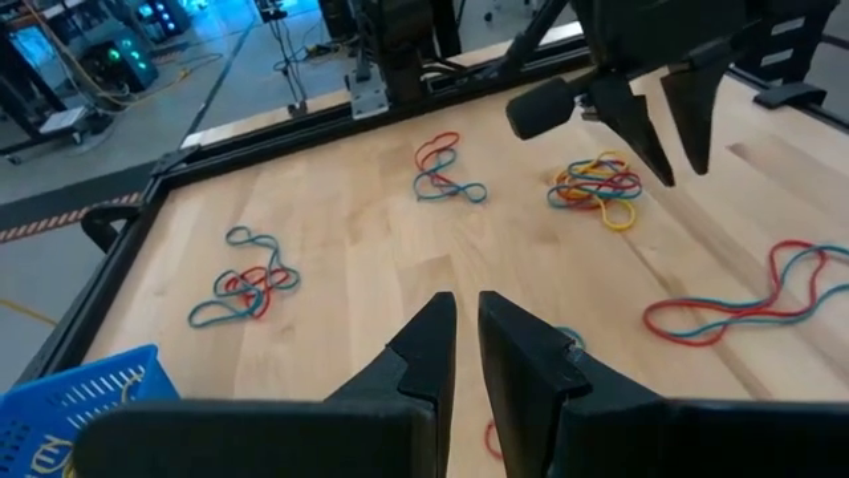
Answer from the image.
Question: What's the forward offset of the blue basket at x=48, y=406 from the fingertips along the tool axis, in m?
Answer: 0.147 metres

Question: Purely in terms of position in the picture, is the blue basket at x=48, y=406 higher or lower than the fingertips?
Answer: Lower

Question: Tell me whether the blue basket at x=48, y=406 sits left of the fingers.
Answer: Yes

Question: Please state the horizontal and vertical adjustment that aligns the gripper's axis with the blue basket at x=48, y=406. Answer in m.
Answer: Left 0.280 metres, down 0.157 metres

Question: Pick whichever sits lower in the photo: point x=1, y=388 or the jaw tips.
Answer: Point x=1, y=388

